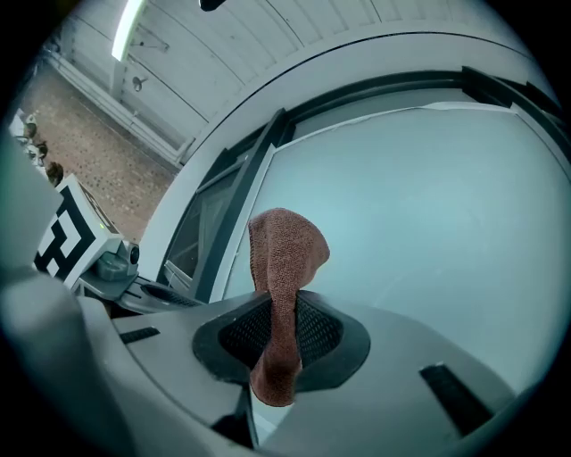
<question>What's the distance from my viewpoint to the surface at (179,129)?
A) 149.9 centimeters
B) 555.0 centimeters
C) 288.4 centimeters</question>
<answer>A</answer>
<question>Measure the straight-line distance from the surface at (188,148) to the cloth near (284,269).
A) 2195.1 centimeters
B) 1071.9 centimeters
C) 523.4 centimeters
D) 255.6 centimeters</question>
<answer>D</answer>
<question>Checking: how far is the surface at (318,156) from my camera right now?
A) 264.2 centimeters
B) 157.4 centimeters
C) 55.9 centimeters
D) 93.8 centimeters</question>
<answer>C</answer>
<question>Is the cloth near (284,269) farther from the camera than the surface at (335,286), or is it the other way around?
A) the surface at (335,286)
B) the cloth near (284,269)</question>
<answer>A</answer>
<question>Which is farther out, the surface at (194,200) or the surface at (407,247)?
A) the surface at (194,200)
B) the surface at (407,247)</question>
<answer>A</answer>
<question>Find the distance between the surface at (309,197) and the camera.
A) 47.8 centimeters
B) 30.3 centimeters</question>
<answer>A</answer>
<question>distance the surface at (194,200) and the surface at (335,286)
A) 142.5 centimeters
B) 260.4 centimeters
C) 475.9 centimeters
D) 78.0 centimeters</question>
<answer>A</answer>
